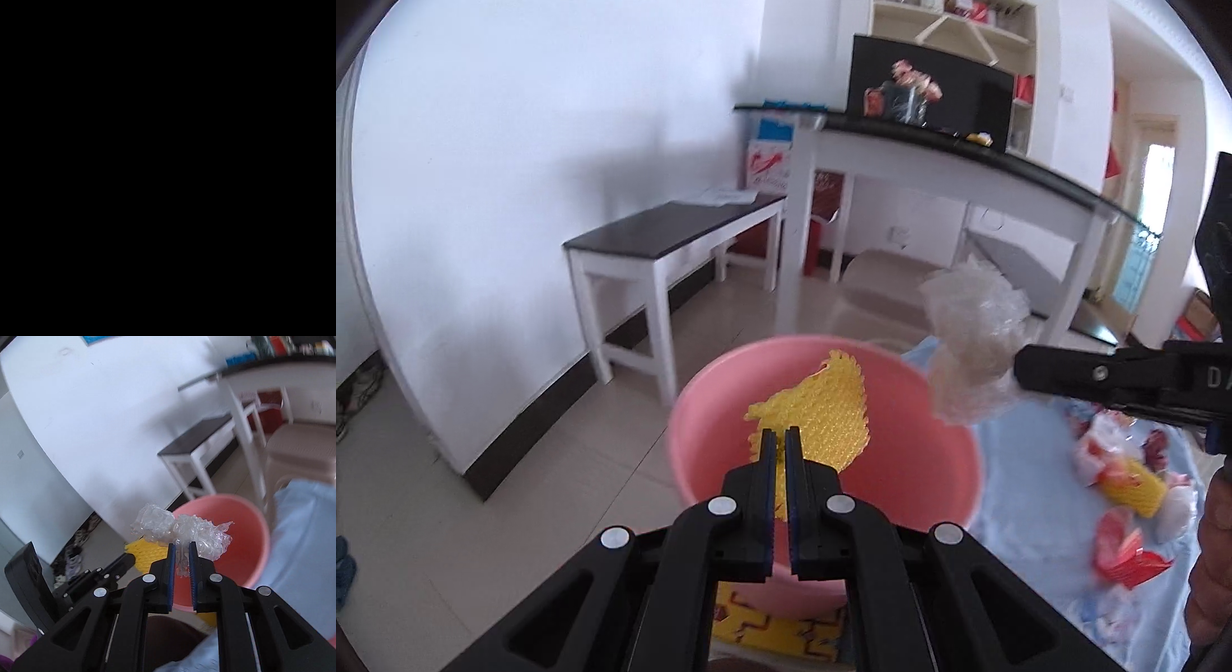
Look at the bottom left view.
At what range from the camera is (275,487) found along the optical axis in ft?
1.49

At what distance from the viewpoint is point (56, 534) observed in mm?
1684

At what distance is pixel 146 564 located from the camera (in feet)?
0.66

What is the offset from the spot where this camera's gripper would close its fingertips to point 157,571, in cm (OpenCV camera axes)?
(-1.9, 0.3, -3.5)

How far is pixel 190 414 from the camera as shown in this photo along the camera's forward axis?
1075mm

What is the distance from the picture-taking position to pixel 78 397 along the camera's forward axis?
2.063ft

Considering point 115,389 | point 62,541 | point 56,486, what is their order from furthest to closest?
point 62,541 → point 56,486 → point 115,389

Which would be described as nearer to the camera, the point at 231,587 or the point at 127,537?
the point at 231,587

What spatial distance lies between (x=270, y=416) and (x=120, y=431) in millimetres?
1367

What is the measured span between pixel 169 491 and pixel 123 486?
1.128 ft

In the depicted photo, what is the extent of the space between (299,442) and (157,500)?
89.6cm

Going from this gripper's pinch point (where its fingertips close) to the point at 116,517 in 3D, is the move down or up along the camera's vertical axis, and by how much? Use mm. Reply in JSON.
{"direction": "down", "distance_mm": 46}

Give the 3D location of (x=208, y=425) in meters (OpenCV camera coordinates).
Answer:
(0.261, -0.528, 0.940)

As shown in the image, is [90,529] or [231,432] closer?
[231,432]

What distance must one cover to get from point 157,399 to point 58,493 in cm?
153.4

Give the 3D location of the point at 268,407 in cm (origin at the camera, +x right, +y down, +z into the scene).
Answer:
(93.0, -93.7, 108.3)

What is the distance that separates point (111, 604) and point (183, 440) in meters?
0.99

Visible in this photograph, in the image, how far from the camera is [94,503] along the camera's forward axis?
84.8 cm

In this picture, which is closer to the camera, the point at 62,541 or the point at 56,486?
the point at 56,486

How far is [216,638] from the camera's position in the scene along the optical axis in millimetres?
146

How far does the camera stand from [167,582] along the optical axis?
0.270 ft

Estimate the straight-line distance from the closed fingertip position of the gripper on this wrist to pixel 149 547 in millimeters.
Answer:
91

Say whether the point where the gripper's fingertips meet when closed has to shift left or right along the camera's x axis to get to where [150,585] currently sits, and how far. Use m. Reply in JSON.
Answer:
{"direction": "left", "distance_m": 0.022}

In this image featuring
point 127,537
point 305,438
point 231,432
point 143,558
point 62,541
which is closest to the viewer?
point 143,558

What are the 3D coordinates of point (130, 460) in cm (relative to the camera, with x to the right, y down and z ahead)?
(-22.5, -25.8, 91.5)

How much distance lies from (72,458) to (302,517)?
94.6 cm

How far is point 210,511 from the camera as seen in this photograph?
0.33 metres
